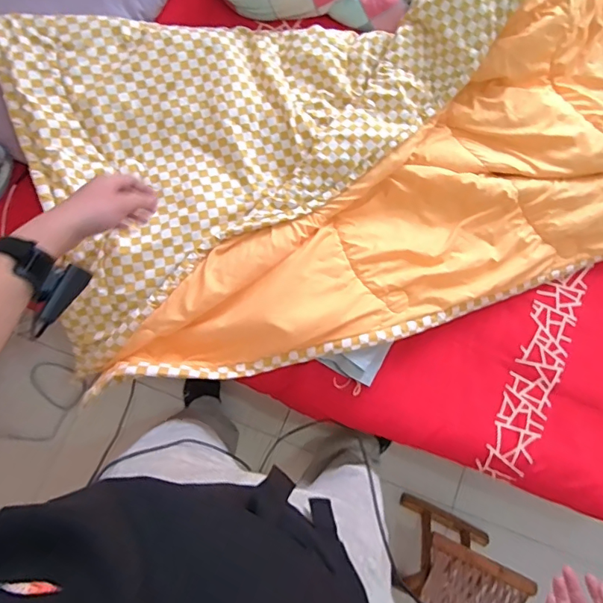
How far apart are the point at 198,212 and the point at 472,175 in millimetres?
668

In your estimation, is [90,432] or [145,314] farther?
[90,432]

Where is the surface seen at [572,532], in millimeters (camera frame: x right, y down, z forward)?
(1025, 839, 1874)

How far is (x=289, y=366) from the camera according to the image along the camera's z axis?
110.1 cm

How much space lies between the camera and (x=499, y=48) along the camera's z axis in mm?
1071

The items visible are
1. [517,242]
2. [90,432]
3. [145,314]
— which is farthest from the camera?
[90,432]

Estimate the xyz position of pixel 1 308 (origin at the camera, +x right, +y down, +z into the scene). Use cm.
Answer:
(-29.0, 0.1, 47.3)

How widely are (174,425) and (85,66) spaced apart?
820mm

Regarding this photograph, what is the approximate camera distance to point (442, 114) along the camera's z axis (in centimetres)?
112.5

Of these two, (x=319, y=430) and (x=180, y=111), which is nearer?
(x=180, y=111)

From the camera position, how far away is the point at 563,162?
1096mm

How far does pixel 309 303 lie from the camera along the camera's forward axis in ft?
3.498

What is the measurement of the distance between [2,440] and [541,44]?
1.829 metres

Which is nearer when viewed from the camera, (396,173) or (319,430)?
(396,173)

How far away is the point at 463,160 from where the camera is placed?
3.560 ft

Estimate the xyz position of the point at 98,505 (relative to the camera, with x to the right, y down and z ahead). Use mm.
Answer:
(-141, 137, 363)

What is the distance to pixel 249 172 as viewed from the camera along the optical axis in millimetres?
1067

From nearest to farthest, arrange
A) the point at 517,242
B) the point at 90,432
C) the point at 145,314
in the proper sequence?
1. the point at 145,314
2. the point at 517,242
3. the point at 90,432

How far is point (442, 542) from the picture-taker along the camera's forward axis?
1.324 m

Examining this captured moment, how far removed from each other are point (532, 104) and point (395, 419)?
0.858 m

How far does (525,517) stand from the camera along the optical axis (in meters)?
1.980

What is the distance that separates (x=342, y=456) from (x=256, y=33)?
44.39 inches

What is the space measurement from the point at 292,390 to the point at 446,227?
1.782 feet
